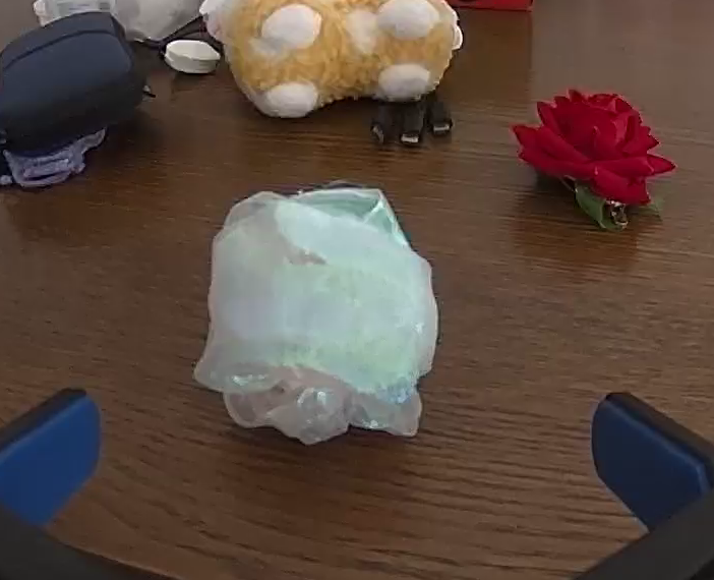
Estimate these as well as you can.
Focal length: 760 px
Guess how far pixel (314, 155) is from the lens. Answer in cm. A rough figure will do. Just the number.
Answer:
32
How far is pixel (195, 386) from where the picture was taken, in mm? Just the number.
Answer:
222
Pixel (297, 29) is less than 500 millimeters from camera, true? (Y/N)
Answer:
Y
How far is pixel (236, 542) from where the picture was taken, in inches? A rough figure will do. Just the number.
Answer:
7
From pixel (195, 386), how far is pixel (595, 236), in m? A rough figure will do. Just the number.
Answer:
0.15
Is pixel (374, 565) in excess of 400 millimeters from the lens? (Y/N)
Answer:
N
